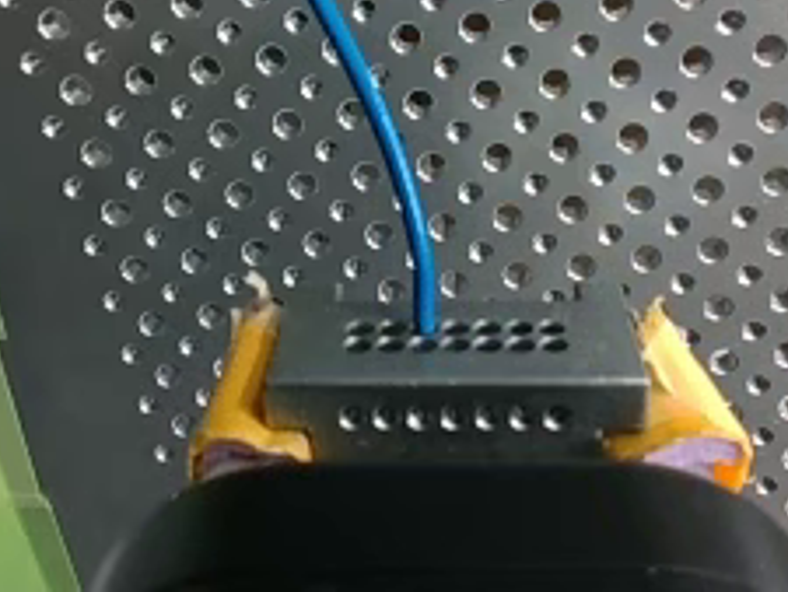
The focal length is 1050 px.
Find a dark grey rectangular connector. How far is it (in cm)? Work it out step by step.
Pixel: (509, 390)
Edge pixels: (267, 387), (641, 373)
Apparent size = sqrt((641 - 267)**2 + (387 - 373)**2) = 374 px
Actual size ~ 4.2 cm
Depth = focal length * actual size / apparent size = 1050 * 4.2 / 374 = 11.8 cm
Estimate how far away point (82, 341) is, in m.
0.35
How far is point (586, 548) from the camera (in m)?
0.08
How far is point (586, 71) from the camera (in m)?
0.30
